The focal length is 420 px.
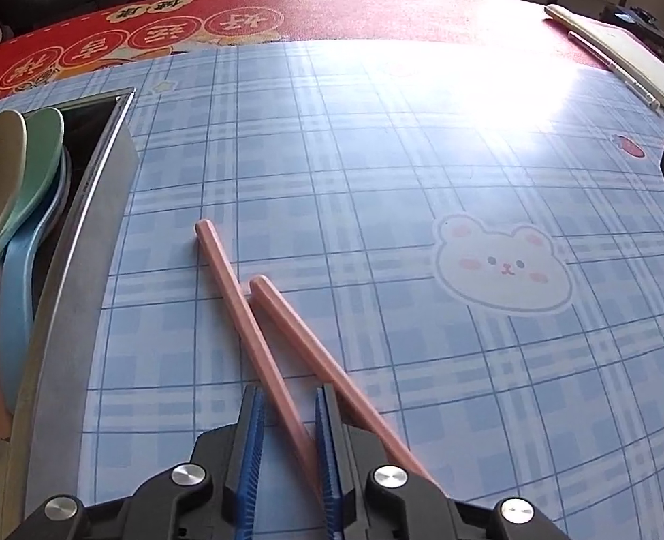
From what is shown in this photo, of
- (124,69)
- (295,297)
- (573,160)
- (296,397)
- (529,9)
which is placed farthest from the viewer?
(529,9)

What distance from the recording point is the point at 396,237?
0.575ft

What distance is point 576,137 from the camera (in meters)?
0.240

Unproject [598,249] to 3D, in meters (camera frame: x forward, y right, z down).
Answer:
(0.180, 0.134, -0.011)

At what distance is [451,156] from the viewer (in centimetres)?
21.1

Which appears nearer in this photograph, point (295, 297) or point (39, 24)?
point (295, 297)

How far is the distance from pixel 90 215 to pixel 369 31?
0.285 m

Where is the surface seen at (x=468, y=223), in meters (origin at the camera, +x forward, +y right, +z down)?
(0.182, 0.062, -0.021)

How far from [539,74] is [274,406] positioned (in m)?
0.329

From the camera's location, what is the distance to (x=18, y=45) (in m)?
0.347

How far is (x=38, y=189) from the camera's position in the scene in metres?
0.149

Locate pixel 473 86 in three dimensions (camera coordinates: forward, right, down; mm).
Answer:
(265, 102, -129)

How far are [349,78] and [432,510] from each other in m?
0.257

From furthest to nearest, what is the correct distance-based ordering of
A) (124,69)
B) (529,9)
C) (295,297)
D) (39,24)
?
(39,24) > (529,9) > (124,69) > (295,297)

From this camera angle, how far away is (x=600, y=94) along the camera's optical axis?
0.292m

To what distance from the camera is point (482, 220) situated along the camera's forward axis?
184mm

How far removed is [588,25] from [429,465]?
0.573 metres

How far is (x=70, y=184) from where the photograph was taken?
6.71 inches

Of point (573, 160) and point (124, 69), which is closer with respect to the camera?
point (573, 160)

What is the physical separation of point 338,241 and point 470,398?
0.081m

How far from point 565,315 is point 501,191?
72mm

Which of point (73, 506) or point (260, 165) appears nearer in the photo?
point (73, 506)

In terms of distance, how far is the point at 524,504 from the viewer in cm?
6.6
